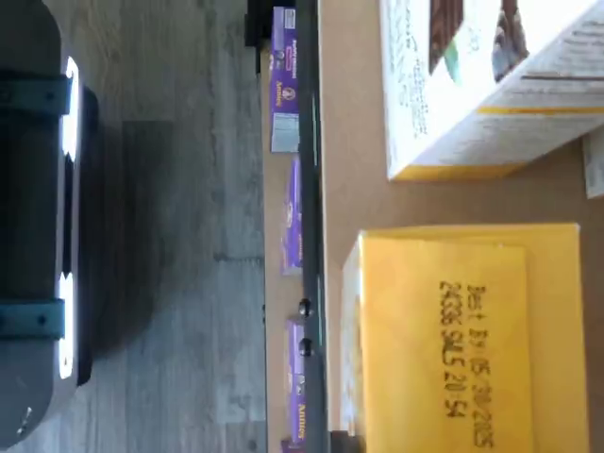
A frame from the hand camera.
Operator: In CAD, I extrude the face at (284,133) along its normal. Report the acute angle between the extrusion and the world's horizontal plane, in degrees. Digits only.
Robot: 1
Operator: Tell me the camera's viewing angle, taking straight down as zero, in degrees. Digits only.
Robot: 9
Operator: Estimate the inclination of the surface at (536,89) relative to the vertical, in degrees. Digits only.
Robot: 1
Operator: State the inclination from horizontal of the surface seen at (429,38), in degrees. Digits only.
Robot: 89
